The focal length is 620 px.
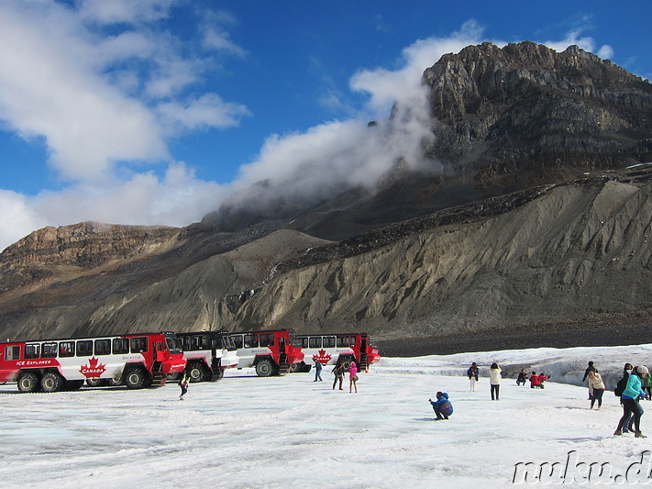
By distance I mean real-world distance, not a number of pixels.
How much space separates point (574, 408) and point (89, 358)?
64.4 feet

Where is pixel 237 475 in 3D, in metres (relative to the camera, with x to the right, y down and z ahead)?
(-1.39, 3.64, 9.80)

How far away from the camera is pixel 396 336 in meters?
67.8

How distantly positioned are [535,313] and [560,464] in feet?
178

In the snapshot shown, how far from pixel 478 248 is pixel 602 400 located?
193ft

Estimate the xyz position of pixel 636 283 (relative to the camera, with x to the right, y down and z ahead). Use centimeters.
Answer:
(2921, 371, 5937)

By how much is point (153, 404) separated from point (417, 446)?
1219 centimetres

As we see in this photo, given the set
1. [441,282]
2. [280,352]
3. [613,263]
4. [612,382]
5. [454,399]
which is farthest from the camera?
[441,282]

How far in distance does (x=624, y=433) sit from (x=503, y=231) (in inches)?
2697

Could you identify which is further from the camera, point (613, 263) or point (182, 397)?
point (613, 263)

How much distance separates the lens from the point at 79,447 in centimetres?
1284

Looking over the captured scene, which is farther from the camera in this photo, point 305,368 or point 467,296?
point 467,296

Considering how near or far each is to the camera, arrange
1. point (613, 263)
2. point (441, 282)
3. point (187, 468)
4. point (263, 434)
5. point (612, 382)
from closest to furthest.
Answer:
point (187, 468) < point (263, 434) < point (612, 382) < point (613, 263) < point (441, 282)

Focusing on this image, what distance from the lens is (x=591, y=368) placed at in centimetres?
1979

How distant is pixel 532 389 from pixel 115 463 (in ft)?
66.3

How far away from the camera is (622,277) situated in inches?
2407

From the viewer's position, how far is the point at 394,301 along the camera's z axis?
76963mm

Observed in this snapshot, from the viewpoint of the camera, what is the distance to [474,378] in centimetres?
2500

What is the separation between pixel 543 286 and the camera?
2568 inches

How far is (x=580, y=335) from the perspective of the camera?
49.4 meters

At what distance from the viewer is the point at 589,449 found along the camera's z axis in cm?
1159

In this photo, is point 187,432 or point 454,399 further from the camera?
point 454,399

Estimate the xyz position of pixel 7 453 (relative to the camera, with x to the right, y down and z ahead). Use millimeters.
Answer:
(-6229, 4094, 12079)
